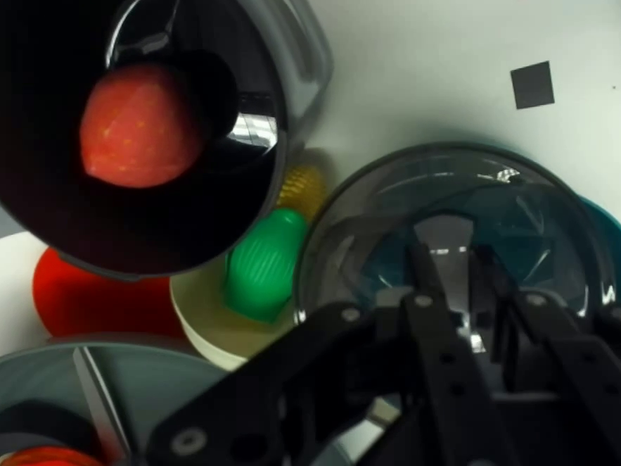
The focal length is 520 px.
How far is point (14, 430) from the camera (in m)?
0.28
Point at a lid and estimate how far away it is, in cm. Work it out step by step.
Pixel: (459, 199)
Endpoints: (316, 220), (612, 270)
Size in pixels = √((612 − 316)² + (270 − 220)²) = 300 px
Actual size ≈ 10.3 cm
Distance from the camera = focal length × actual size ÷ size in pixels = 520 × 10.3 ÷ 300 = 17.9 cm
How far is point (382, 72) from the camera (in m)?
0.24
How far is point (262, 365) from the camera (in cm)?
10.3
